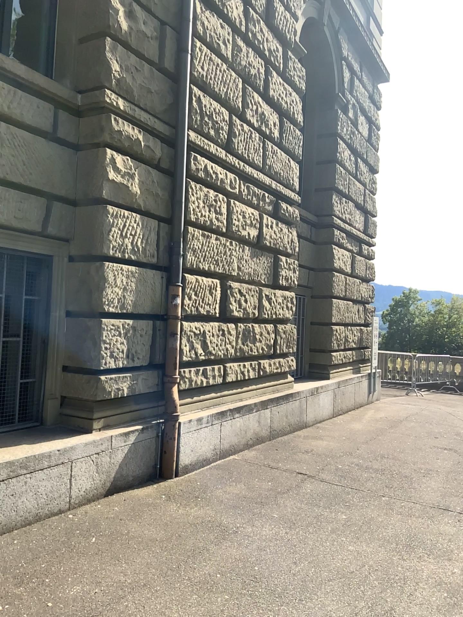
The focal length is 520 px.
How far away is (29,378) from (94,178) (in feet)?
6.20

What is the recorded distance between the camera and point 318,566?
3492 millimetres

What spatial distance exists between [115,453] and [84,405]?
1.67 ft

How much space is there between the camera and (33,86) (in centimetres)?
431

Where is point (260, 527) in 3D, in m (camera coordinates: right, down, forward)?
(0.23, 1.78, 4.05)

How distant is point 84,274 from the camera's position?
15.3 feet

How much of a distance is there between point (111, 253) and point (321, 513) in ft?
9.68

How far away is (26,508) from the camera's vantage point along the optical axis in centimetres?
378

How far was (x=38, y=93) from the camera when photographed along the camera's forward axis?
14.3 feet

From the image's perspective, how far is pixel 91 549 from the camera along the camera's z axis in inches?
135

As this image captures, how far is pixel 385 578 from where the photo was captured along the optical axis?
332cm

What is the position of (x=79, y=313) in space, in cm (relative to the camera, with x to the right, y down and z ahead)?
(-136, 10, 464)

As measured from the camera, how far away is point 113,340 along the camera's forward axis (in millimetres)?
4762

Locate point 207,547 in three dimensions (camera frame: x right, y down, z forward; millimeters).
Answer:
(-163, 1730, 3635)

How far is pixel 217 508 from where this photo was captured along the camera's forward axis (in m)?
4.34

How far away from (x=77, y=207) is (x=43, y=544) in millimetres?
2768

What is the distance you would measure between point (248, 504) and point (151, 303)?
2.03 metres
